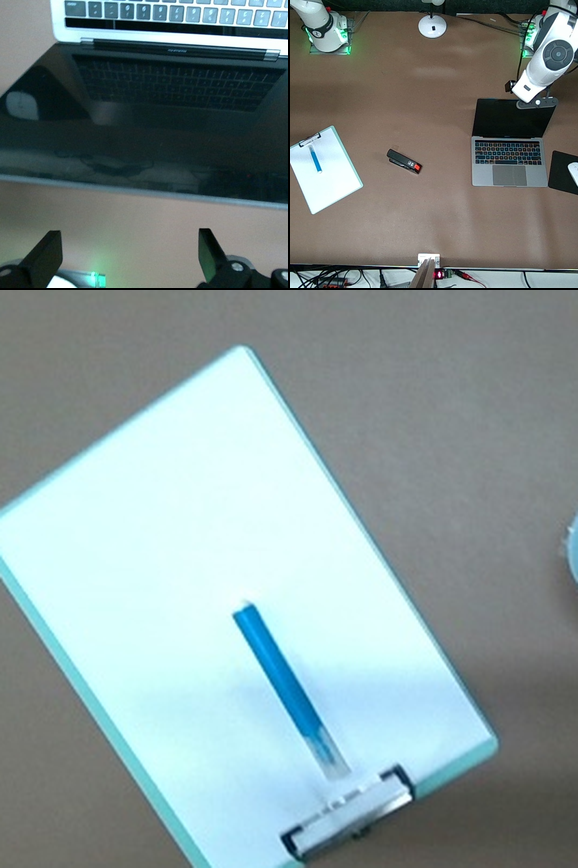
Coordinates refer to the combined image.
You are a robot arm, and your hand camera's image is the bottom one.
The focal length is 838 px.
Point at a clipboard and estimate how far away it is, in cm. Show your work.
Position in the image: (173, 550)
Endpoints: (107, 435), (367, 827)
Span in pixels = √((367 − 107)² + (827 − 435)²) = 470 px
Actual span ≈ 30.8 cm
Distance from the camera = focal length × actual span ÷ span in pixels = 838 × 30.8 ÷ 470 = 54.9 cm
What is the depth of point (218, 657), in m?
0.55
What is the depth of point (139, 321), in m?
0.53
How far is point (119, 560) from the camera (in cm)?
55.0
